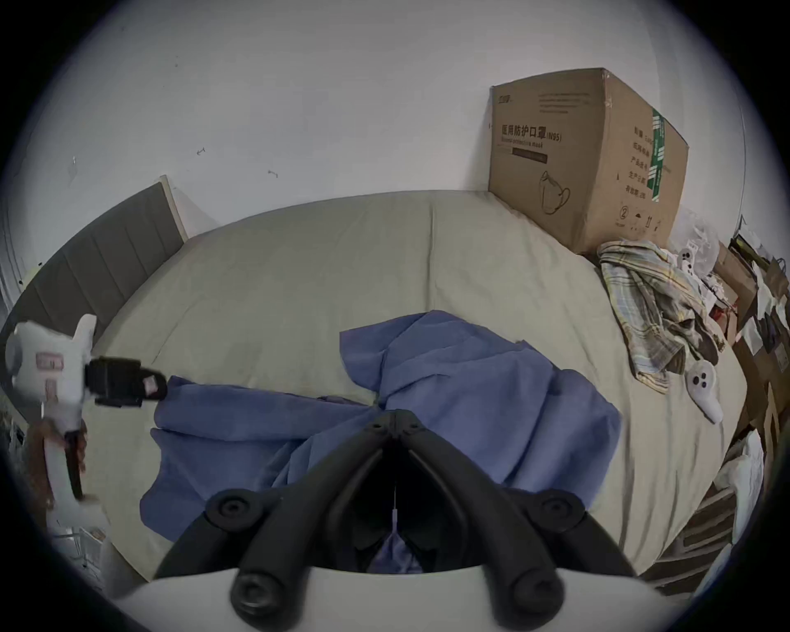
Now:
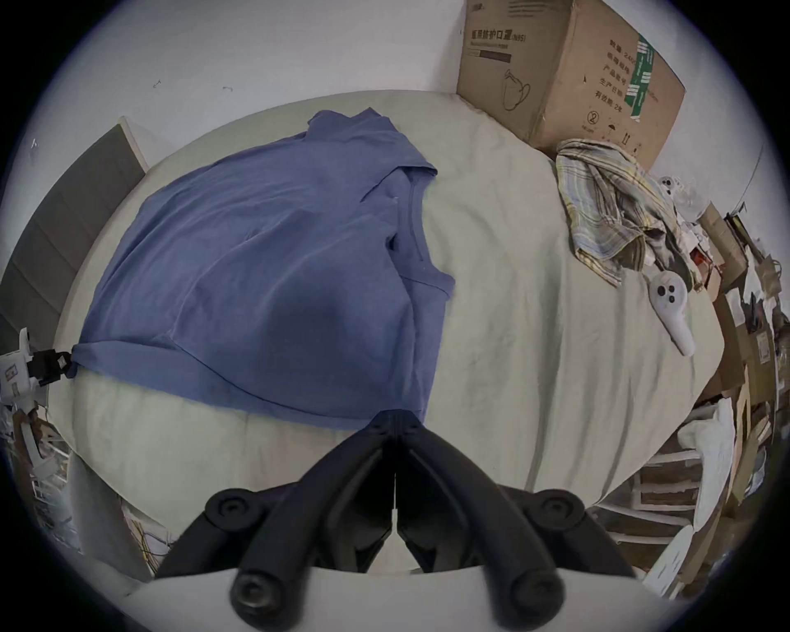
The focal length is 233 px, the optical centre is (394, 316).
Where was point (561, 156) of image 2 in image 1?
[605, 263]
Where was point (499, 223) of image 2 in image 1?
[582, 365]
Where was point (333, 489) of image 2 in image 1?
on the gripper
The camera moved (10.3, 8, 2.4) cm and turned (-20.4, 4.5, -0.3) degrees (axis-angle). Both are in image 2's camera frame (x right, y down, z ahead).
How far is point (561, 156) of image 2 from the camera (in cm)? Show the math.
In image 1: (605, 263)
Lens distortion: too large to triangulate
Depth ≈ 32.2 cm
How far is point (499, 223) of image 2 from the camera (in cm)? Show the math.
In image 1: (582, 365)
Lens distortion: too large to triangulate
Depth ≈ 23.1 cm
